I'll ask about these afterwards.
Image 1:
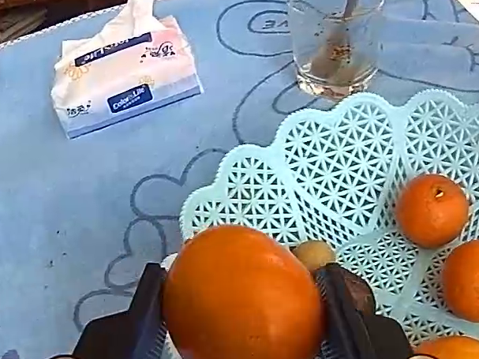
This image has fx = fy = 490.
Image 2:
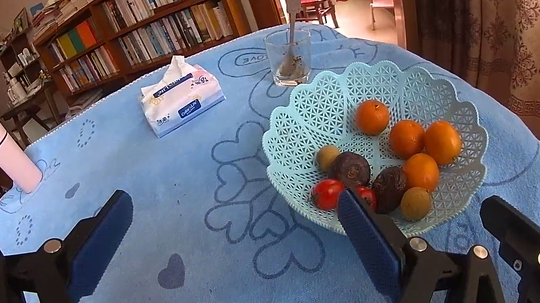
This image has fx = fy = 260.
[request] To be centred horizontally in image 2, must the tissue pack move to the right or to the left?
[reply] right
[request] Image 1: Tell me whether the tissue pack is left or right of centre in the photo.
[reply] left
